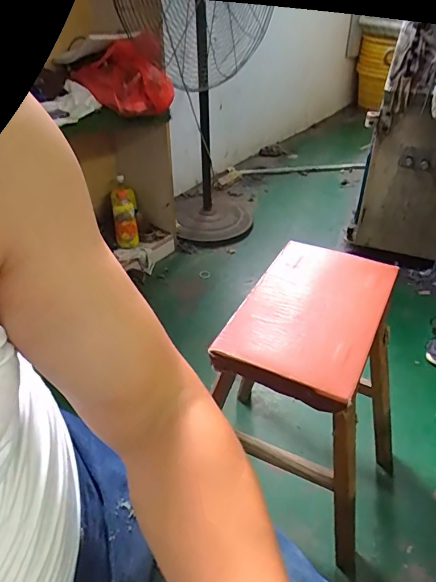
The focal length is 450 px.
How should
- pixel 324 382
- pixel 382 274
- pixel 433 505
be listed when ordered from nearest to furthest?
1. pixel 324 382
2. pixel 382 274
3. pixel 433 505

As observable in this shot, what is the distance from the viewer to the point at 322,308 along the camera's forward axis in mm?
765

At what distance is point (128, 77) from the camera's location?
1366 millimetres

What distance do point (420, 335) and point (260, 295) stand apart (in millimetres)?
915

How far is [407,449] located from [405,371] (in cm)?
28.3

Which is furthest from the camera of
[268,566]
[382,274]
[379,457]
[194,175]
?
[194,175]

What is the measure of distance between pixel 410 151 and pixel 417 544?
124.7 centimetres

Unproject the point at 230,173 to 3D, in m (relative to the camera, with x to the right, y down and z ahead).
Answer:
(0.072, -0.693, 2.648)

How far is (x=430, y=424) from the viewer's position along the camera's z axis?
3.808ft

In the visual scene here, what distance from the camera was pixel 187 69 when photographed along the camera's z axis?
1591 mm

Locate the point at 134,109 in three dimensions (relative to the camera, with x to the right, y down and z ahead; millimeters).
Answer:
(-254, -553, 1359)

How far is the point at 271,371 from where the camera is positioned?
26.07 inches

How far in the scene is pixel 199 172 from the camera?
239.8 centimetres

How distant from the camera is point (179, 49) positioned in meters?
1.555

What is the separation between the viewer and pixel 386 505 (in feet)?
3.335

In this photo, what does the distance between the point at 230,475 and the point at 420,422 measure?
1039 mm

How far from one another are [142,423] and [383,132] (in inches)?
61.16

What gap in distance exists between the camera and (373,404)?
1.003 metres

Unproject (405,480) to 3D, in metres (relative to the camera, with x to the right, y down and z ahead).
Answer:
(0.450, 0.454, 1.072)

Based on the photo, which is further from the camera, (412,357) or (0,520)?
(412,357)

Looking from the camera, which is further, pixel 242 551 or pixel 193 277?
pixel 193 277

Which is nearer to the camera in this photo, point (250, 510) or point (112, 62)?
point (250, 510)

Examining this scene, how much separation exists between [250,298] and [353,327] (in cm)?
18.5
